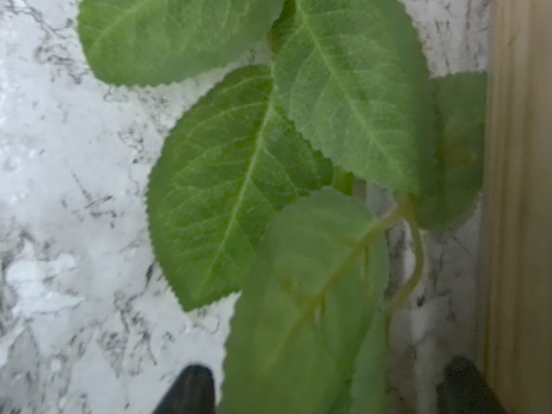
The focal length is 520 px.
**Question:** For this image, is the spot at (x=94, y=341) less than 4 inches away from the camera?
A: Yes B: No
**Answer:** B

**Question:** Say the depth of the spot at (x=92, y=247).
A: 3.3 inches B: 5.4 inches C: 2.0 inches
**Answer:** B

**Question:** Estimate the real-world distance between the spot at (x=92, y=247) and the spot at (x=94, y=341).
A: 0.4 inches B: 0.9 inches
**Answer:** B

